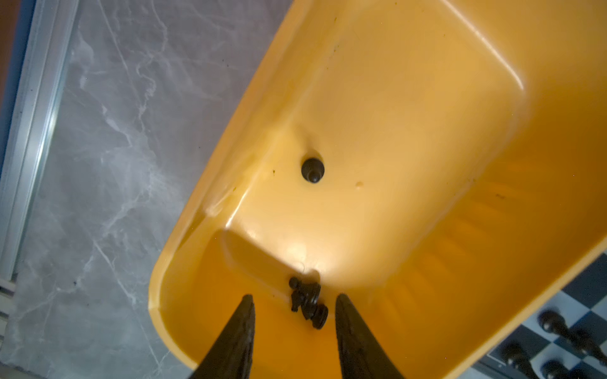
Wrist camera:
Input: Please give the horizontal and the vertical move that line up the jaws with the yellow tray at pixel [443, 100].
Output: Right by 9.9cm, up by 7.2cm
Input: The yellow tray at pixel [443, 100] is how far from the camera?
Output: 13.9cm
